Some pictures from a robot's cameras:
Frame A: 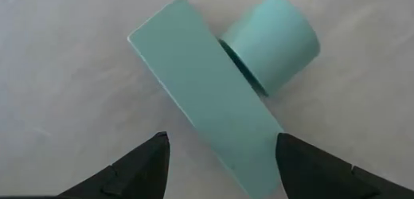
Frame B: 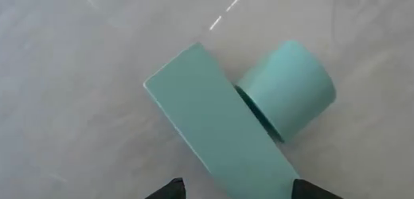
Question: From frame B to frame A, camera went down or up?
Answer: Down

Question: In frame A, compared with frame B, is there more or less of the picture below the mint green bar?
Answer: More

